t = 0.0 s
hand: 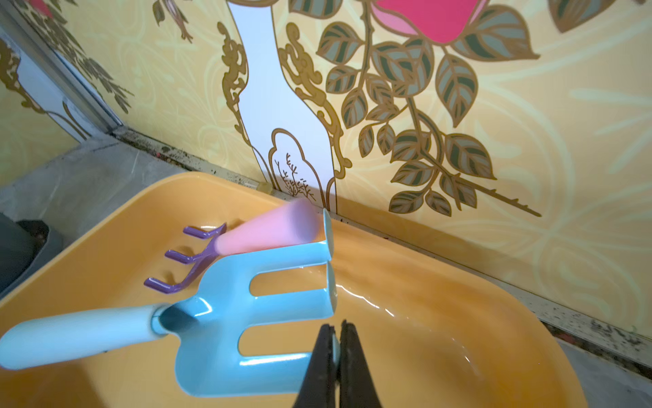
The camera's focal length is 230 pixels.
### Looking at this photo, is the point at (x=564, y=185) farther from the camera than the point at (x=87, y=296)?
No

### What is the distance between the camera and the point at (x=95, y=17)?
About 28.1 centimetres.

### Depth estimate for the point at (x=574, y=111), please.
About 12.3 centimetres from the camera.

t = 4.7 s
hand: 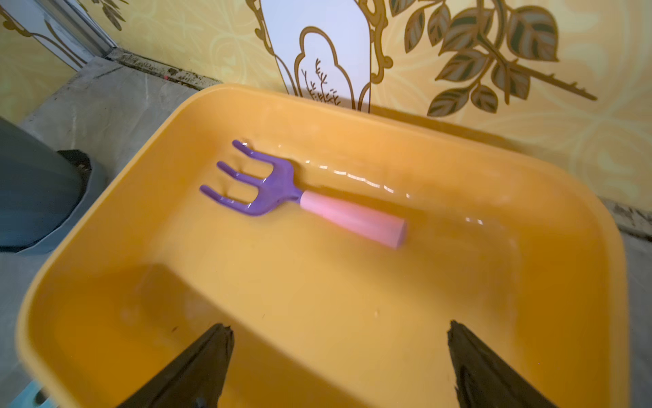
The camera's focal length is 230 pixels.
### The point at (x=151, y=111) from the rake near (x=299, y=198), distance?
It's about 29.6 centimetres.

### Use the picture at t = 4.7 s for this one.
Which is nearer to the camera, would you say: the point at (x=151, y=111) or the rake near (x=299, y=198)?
The rake near (x=299, y=198) is nearer the lens.

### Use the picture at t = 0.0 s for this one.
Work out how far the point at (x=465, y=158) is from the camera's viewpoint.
That's 16.7 centimetres.

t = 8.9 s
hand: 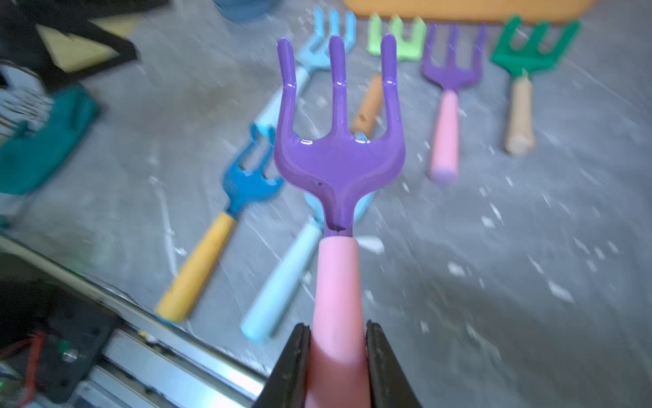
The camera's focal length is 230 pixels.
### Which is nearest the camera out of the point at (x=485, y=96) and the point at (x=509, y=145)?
The point at (x=509, y=145) is closer to the camera.

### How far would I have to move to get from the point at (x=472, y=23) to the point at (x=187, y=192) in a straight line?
roughly 43.2 centimetres

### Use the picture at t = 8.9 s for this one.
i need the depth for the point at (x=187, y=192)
I'd estimate 28.4 centimetres.

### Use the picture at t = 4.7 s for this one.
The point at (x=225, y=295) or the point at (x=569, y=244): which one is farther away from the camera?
It would be the point at (x=225, y=295).

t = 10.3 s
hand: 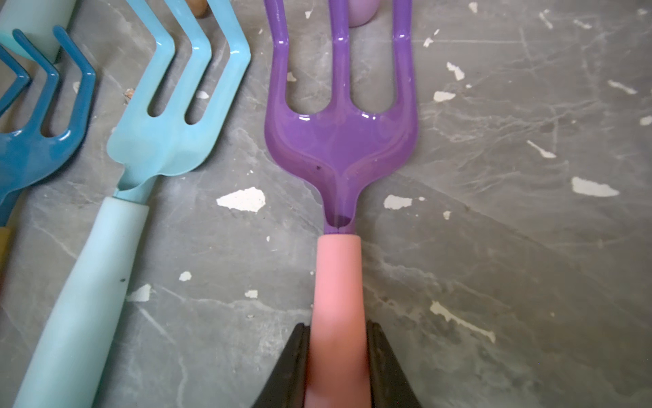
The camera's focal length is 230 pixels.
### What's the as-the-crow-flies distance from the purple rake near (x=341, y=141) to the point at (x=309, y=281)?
Roughly 6.2 centimetres in a straight line.

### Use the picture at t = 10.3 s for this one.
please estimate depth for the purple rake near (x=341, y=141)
10.5 centimetres.

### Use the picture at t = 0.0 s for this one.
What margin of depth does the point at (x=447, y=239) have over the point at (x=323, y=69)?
I'd say 5.2 centimetres.

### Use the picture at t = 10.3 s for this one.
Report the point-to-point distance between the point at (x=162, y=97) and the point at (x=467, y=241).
roughly 18.1 centimetres

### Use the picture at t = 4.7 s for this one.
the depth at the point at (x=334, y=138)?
It's roughly 22.0 centimetres from the lens.

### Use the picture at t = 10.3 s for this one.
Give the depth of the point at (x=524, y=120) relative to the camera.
10.4 centimetres, roughly.

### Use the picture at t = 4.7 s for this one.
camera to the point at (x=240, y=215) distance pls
The point at (x=240, y=215) sits about 24.9 centimetres away.

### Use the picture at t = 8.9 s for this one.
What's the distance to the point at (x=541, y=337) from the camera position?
About 17.3 centimetres.

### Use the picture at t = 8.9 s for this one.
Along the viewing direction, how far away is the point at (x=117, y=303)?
Roughly 24.0 centimetres from the viewpoint.

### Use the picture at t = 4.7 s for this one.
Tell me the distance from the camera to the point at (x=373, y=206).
Looks like 22.5 centimetres.

